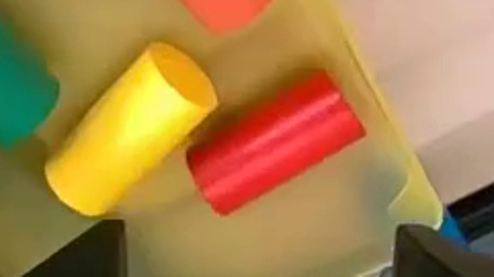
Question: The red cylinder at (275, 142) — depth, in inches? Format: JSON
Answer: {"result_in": 9.1}

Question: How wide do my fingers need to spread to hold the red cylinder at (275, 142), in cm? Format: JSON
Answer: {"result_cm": 2.8}

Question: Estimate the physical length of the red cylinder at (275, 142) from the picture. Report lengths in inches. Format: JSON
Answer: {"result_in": 2.4}

